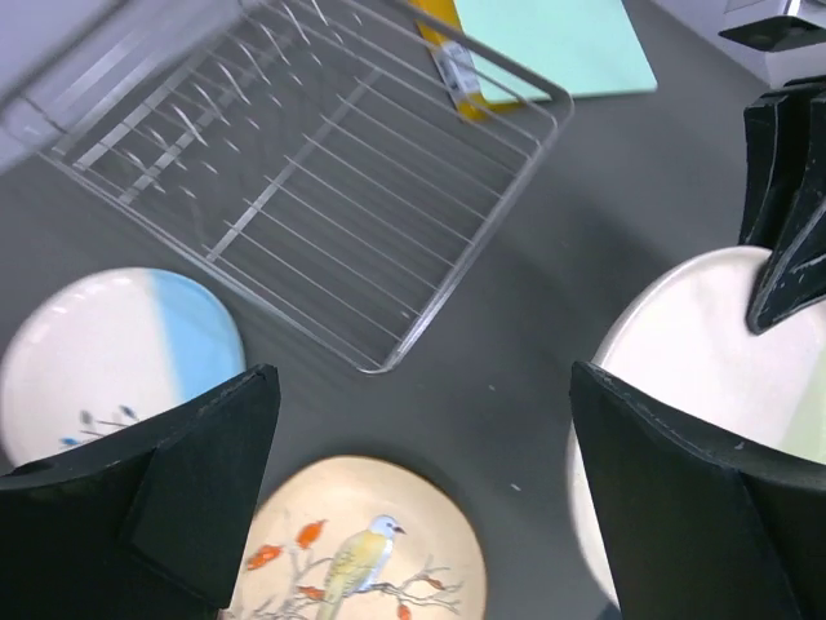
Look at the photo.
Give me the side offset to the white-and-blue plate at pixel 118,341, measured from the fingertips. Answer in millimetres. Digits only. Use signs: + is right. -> -279
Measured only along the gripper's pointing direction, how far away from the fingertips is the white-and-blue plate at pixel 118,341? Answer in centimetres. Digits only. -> 19.0
